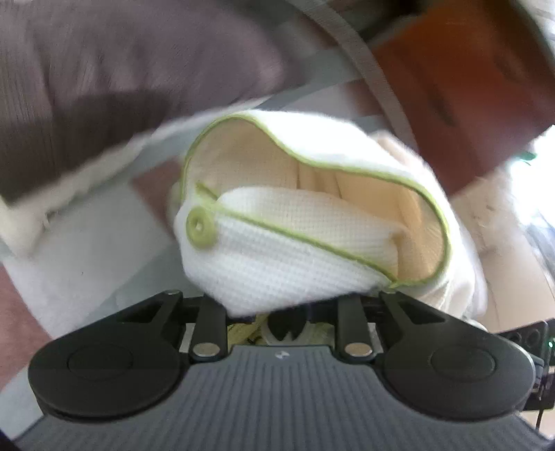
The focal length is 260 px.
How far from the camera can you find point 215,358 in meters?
0.06

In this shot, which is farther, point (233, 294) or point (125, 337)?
point (233, 294)

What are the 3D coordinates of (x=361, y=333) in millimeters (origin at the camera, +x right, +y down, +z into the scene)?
(24, 30, 68)

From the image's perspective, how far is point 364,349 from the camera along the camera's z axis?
61mm

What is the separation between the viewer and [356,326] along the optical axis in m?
0.07

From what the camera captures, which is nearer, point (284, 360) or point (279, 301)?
point (284, 360)

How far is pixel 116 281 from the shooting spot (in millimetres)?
165

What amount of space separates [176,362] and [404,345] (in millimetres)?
59

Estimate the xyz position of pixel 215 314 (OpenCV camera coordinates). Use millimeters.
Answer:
(-22, 28, 81)

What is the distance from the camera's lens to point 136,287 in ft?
0.58

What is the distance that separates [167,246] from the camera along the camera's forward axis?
0.686 feet

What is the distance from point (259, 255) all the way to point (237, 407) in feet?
0.19

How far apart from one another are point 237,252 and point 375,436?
7.6cm

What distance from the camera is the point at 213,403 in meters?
0.04

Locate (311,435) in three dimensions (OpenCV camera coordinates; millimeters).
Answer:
(6, 37, 36)

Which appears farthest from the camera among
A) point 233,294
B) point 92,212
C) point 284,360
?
point 92,212

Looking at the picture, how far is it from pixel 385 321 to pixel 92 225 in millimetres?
204

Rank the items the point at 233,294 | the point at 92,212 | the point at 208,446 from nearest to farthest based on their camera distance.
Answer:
the point at 208,446
the point at 233,294
the point at 92,212

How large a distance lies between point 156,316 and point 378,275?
8.2 cm

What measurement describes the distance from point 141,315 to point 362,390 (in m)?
0.07

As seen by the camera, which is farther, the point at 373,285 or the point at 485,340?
the point at 373,285

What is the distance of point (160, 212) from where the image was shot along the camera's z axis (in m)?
0.22

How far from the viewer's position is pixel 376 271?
0.10 meters
